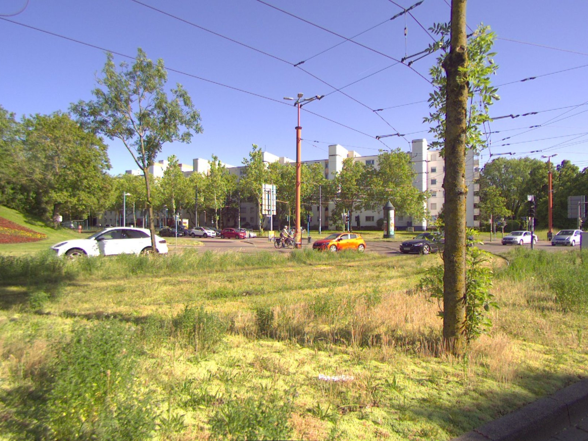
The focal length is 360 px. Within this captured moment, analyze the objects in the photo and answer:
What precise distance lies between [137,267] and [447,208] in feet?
28.9

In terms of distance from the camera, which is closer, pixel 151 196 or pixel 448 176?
pixel 448 176

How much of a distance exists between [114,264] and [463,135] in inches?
369

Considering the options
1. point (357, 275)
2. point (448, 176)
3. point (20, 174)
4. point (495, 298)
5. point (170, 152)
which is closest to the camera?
point (448, 176)

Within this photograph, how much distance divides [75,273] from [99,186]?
35.6 metres

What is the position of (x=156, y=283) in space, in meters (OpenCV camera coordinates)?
(-2.89, 1.28, 7.44)

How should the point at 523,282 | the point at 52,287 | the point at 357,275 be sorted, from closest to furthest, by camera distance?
the point at 52,287, the point at 523,282, the point at 357,275

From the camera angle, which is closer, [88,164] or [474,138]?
[474,138]

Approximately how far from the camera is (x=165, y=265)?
35.5 feet

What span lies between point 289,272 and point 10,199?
125 ft

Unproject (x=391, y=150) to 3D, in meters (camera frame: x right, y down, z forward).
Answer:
(18.11, -12.52, 68.52)

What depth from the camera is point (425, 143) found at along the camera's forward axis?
4036 millimetres

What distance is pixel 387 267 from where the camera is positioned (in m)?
12.3

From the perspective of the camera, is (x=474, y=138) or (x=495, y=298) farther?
(x=495, y=298)

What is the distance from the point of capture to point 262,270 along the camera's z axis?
1029cm

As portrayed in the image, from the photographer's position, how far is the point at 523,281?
8.18 metres

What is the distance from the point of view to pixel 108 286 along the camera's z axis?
722 cm

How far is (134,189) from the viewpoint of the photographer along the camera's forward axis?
72029mm

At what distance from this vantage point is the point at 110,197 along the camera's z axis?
1533 inches

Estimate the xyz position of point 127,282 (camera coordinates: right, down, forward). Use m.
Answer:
(-3.71, 1.34, 7.89)

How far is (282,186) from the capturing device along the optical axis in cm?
7331

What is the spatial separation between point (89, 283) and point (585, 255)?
1779cm

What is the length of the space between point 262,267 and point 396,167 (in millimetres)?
60299
